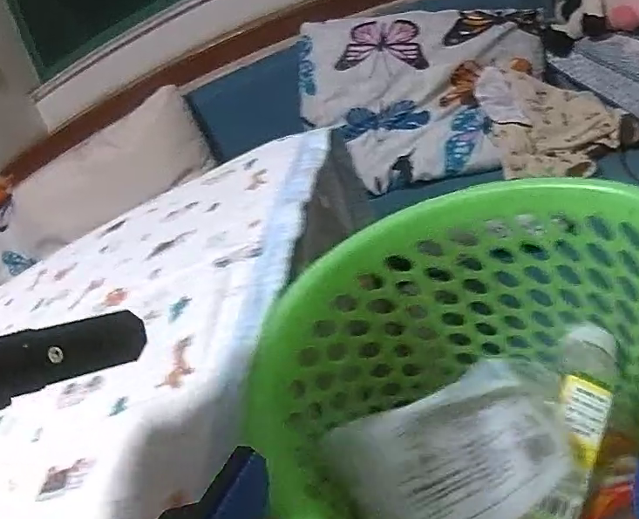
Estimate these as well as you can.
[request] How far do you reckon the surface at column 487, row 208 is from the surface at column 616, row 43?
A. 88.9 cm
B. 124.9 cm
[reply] A. 88.9 cm
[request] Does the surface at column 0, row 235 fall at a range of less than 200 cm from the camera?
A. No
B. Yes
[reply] B. Yes
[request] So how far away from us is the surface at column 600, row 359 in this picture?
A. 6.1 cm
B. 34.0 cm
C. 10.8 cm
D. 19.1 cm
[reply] B. 34.0 cm
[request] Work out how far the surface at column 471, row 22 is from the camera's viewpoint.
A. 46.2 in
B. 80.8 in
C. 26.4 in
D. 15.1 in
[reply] A. 46.2 in
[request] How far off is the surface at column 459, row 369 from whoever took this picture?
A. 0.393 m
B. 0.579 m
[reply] A. 0.393 m
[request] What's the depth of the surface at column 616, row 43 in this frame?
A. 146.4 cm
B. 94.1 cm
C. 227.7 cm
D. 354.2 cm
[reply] B. 94.1 cm
